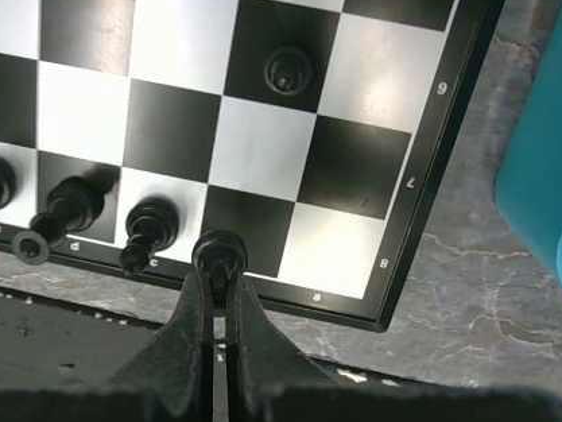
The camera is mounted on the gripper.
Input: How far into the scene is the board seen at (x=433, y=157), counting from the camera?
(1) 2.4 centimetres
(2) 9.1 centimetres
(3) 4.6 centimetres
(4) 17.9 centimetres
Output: (4)
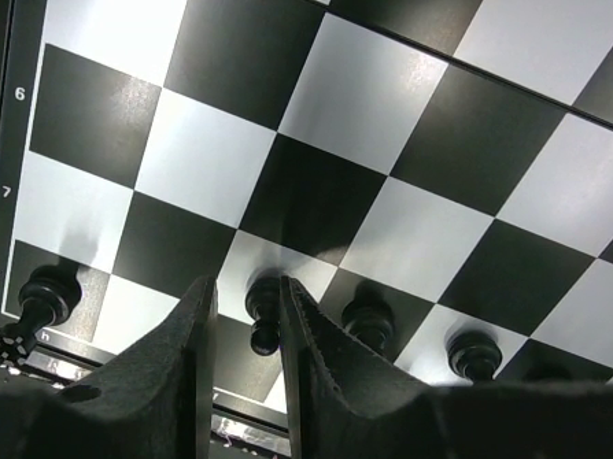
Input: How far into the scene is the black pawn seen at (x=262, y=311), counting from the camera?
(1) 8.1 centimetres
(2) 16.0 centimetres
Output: (2)
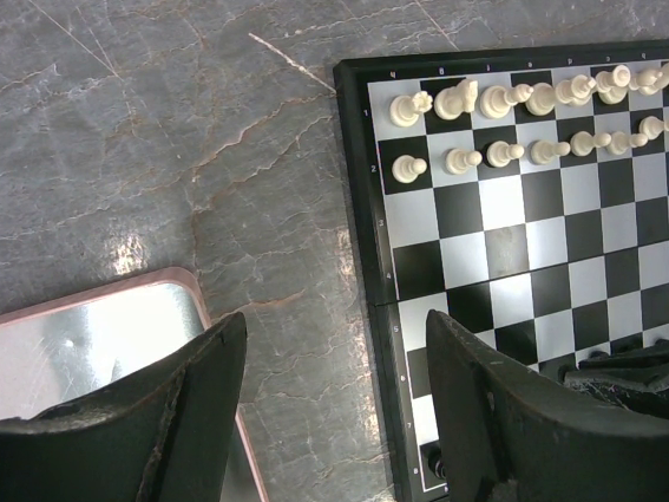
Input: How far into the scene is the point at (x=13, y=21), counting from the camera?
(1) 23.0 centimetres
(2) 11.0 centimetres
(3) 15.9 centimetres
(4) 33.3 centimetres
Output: (1)
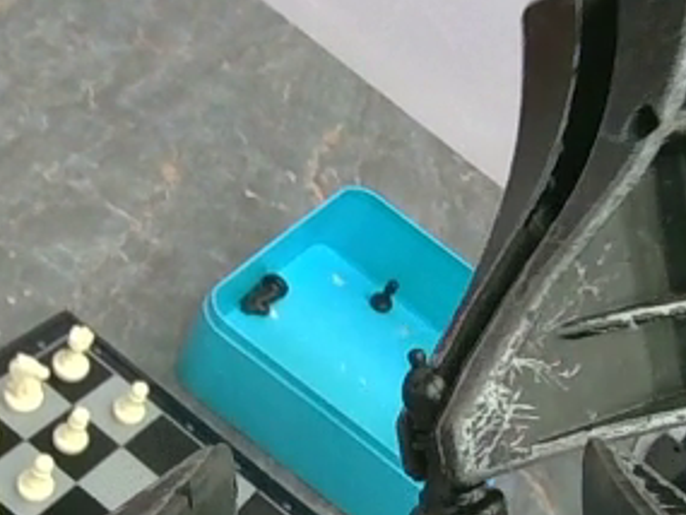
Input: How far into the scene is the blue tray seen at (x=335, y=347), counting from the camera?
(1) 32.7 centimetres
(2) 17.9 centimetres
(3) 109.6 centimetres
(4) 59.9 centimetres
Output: (4)
